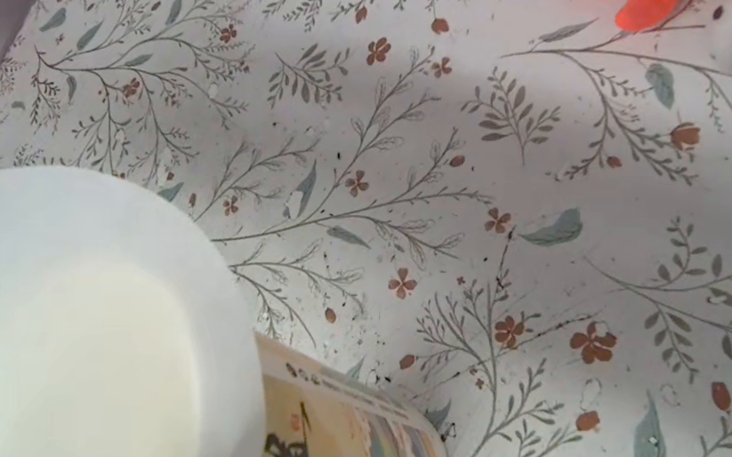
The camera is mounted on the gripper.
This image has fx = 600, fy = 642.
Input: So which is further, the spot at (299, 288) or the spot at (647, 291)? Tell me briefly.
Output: The spot at (299, 288), I'd say.
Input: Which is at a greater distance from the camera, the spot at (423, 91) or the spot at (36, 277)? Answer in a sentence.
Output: I think the spot at (423, 91).
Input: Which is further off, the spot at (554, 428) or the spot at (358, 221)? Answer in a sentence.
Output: The spot at (358, 221) is the more distant one.
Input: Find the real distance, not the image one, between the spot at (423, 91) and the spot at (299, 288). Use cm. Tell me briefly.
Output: Close to 12.2 cm.
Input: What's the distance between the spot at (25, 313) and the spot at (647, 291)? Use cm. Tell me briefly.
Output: Straight line: 22.7 cm.
